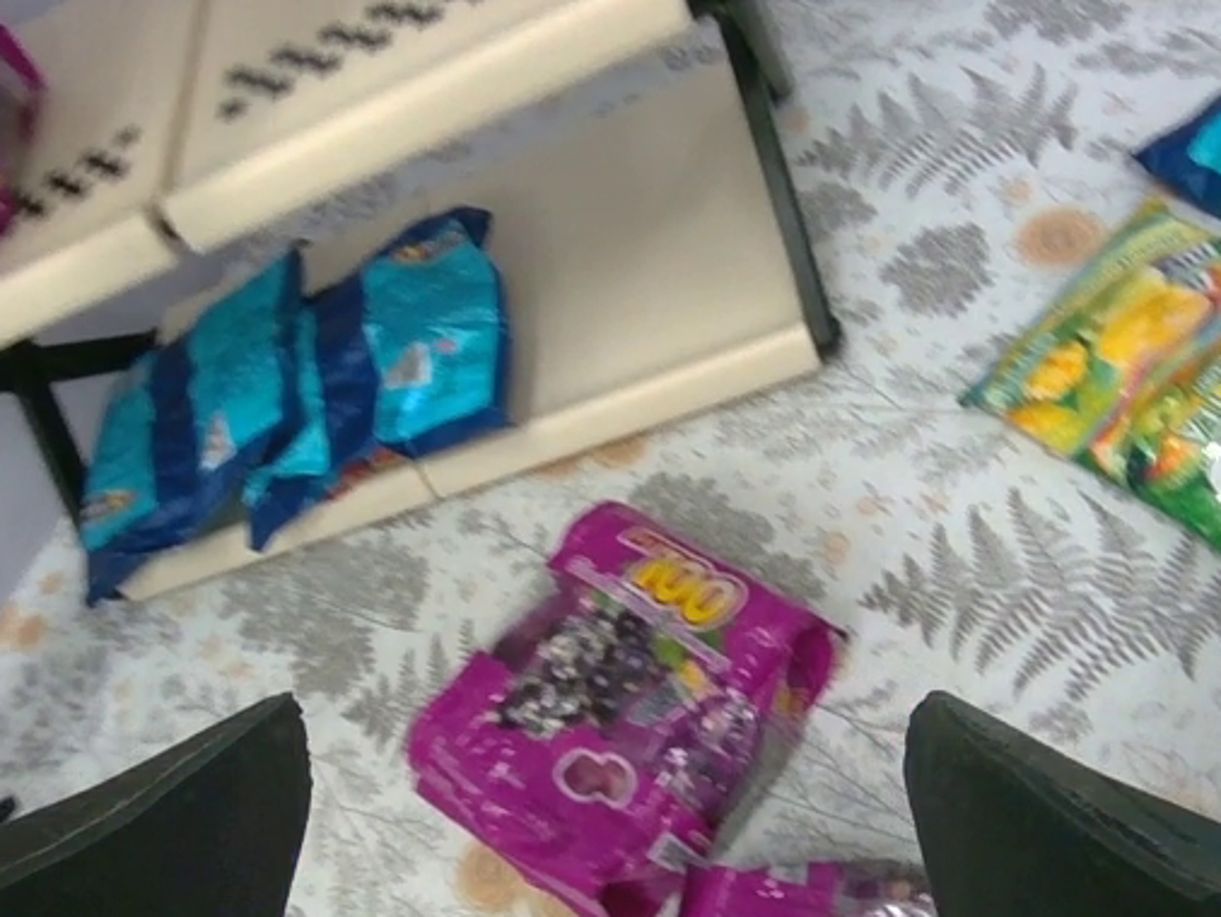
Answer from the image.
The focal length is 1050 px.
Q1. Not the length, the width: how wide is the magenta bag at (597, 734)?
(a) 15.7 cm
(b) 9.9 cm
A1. a

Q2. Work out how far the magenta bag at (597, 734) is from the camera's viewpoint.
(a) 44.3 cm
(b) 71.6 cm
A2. a

